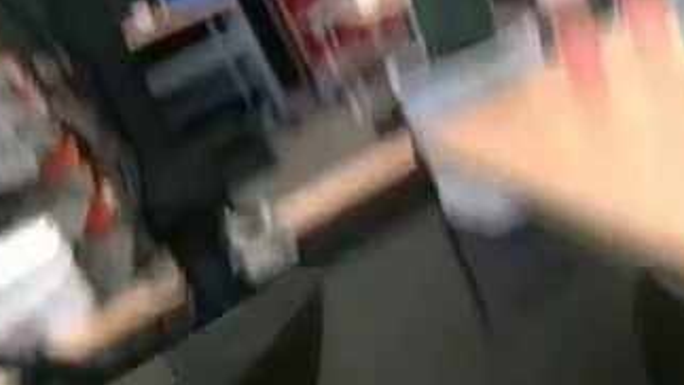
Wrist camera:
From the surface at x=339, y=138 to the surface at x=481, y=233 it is 3.11 meters.
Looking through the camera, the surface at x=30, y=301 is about 2.21 meters away.
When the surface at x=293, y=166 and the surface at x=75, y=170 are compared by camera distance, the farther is the surface at x=293, y=166.
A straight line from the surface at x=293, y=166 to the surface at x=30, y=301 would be 1.66 meters long.
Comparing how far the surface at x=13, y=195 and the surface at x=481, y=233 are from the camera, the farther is the surface at x=13, y=195.
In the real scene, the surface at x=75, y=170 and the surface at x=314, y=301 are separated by 3.18 meters, point to point.
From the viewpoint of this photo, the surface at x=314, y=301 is 0.10 meters away.
